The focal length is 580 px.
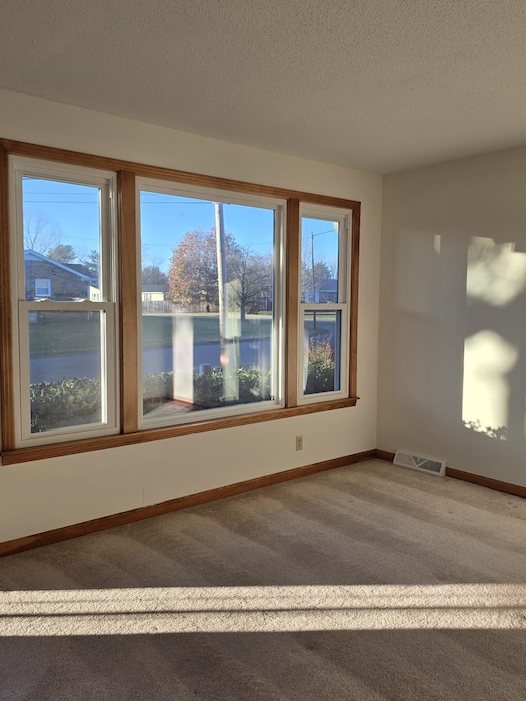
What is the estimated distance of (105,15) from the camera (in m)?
2.29

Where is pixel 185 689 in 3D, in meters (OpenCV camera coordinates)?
(-0.29, 1.25, 2.15)

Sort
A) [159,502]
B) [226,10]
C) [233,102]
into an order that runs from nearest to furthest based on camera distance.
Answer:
[226,10] < [233,102] < [159,502]

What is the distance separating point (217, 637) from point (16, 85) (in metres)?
2.89

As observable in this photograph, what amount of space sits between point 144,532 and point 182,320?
55.8 inches

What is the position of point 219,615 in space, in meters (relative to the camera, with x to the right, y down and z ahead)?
(-0.20, 1.20, 2.64)

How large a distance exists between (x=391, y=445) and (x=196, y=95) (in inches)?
133

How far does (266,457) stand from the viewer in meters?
4.47

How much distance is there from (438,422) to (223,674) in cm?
310

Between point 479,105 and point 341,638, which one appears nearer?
point 341,638

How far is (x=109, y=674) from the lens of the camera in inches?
87.9

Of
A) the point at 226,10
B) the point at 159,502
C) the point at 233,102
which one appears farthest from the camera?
the point at 159,502

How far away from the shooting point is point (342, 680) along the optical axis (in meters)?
2.20

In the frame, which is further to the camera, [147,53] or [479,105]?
[479,105]

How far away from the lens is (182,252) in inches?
158

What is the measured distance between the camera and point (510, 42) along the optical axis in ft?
8.16

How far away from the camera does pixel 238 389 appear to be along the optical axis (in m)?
4.42

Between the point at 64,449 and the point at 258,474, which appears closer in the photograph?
the point at 64,449

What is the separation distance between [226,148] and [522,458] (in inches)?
122

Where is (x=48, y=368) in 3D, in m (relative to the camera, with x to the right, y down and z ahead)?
(-1.26, 0.11, 3.44)

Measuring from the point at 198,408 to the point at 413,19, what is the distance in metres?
2.76

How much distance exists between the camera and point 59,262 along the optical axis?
11.3 ft

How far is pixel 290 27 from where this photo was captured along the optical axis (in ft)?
7.80
